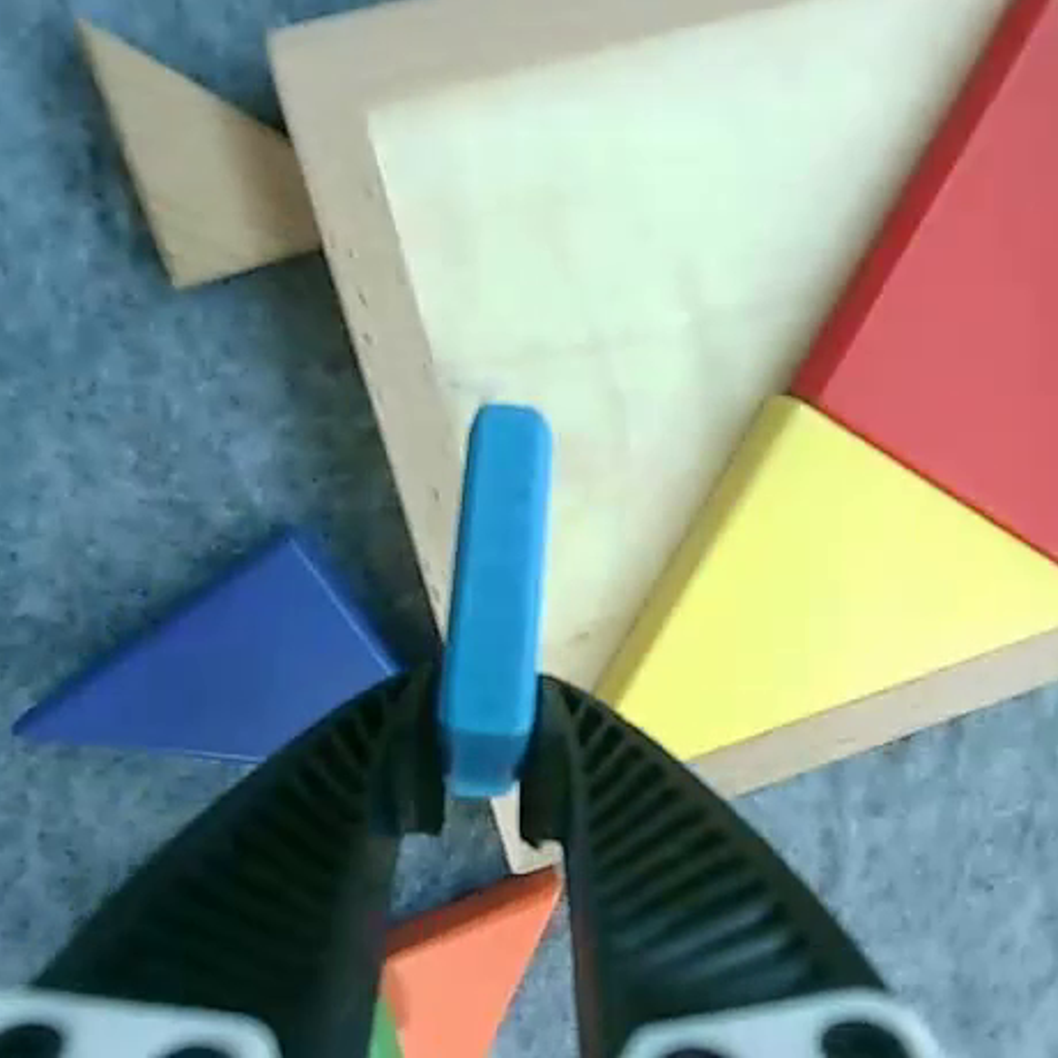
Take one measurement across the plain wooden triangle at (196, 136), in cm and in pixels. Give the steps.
Actual size: about 1.7 cm
Edge pixels: (124, 163), (251, 116)
Size in pixels = sqrt((251 - 124)^2 + (163 - 116)^2) = 135 px
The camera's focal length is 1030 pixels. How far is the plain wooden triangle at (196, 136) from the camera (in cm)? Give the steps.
Depth = focal length * actual size / size in pixels = 1030 * 1.7 / 135 = 13.0 cm
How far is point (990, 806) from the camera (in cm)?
18.4
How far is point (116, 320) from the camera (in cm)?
14.4
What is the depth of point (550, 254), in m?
0.145
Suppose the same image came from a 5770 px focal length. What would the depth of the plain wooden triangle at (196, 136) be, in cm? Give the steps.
Depth = focal length * actual size / size in pixels = 5770 * 1.7 / 135 = 72.7 cm
